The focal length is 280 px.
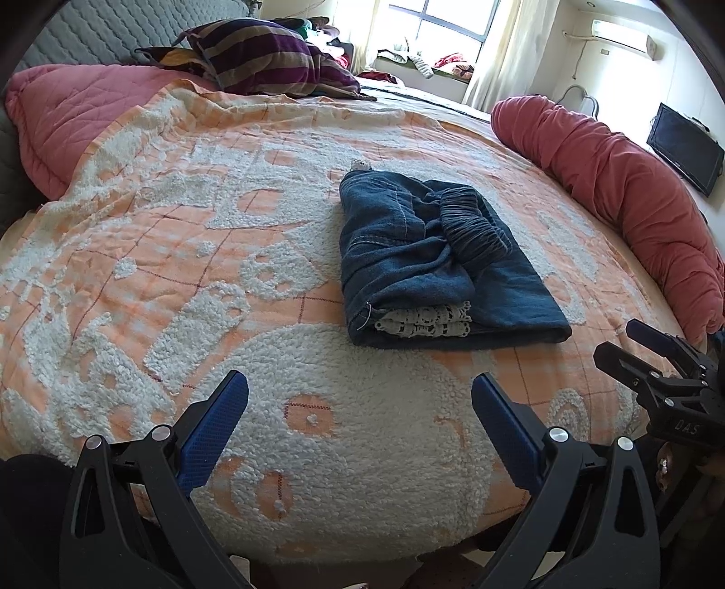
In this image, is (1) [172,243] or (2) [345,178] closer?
(1) [172,243]

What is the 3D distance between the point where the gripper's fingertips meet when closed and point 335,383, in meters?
0.026

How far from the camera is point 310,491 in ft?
0.368

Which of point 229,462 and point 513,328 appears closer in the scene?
point 229,462

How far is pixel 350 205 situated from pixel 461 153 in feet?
1.576

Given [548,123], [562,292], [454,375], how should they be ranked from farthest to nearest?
[548,123]
[562,292]
[454,375]

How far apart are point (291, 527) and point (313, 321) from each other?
12.4cm

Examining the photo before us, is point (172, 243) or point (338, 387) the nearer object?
point (338, 387)

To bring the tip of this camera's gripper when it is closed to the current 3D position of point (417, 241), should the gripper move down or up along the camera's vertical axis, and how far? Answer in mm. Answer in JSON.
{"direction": "up", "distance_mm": 72}

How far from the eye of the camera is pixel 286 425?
0.127 m

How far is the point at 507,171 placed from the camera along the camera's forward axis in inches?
21.43

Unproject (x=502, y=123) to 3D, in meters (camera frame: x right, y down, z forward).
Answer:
(0.502, -0.615, 0.744)

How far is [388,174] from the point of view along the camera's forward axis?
0.812ft

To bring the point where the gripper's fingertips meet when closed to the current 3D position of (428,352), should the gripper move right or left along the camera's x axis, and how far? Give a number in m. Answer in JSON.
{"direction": "right", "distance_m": 0.045}

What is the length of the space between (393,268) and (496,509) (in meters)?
0.166

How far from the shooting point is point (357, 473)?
0.121 meters

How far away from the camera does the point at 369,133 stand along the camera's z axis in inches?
19.08

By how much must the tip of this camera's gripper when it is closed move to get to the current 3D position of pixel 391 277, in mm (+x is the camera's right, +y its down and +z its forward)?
(17, -47, 19)

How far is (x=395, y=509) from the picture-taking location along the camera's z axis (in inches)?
4.55

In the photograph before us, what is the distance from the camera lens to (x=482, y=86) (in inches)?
80.49

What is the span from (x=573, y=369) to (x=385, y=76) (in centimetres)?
269.8

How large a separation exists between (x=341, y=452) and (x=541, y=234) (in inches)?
16.48

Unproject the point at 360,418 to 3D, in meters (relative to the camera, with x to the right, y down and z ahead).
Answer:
(0.000, 0.064, 0.139)

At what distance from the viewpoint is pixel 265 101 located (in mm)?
463

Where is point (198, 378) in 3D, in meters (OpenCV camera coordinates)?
(-0.090, 0.044, 0.132)

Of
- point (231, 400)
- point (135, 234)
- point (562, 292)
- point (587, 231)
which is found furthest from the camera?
point (587, 231)

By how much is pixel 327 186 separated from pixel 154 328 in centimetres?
24.3
